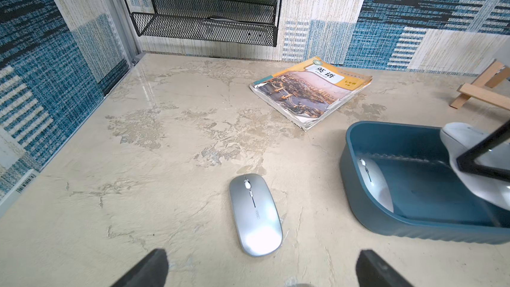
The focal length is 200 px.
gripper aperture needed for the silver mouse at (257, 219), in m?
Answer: Approximately 0.054 m.
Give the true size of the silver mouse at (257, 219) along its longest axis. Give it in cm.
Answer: I'd say 10.3 cm.
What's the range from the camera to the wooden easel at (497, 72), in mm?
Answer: That's 447 mm.
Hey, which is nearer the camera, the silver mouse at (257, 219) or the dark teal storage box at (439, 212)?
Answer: Should be the silver mouse.
